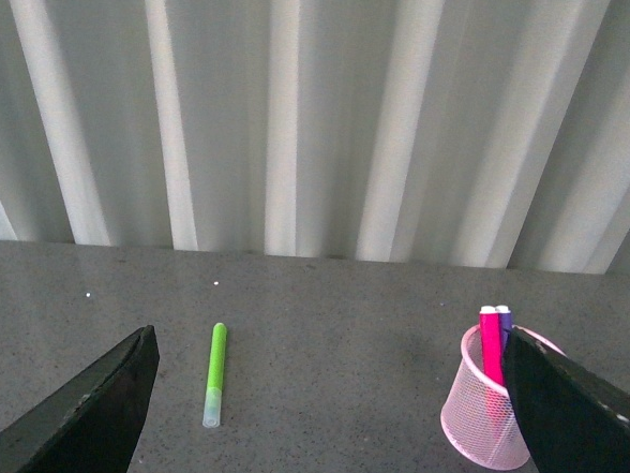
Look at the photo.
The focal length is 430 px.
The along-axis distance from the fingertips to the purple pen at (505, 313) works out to 0.195 m.
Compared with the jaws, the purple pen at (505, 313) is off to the right.
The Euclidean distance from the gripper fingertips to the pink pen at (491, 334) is 0.289 m.
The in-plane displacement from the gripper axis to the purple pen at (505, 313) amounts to 0.166 m right and 0.142 m down.
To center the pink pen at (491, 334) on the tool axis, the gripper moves 0.155 m right and 0.156 m down.
